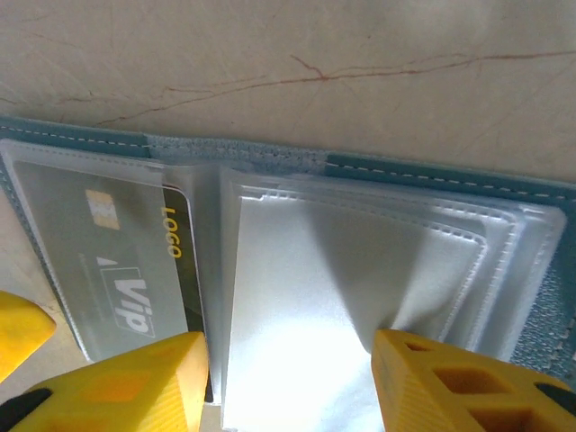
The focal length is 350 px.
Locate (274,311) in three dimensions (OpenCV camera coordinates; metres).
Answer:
(-0.002, 0.024, 0.091)

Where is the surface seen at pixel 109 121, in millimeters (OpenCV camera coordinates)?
(-46, -25, 93)

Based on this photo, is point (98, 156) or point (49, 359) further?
point (49, 359)

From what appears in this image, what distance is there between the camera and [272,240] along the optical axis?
3.24 inches

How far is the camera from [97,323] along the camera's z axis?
12.2 centimetres

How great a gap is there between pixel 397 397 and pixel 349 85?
0.216 feet

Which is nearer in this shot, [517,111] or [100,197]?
[517,111]

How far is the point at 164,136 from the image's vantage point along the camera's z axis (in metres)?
0.089

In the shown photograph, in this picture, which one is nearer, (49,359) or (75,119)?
(75,119)

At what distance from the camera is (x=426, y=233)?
7.4 centimetres

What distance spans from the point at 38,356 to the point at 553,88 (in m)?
0.228

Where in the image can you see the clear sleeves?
(360, 269)

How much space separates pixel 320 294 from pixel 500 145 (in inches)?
1.95

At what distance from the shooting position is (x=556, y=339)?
7.5 cm

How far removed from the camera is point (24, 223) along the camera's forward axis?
11.6cm

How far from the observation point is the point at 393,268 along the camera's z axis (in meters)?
0.079

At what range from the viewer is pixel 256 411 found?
0.389ft

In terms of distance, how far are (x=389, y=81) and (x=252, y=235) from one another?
4.4 cm
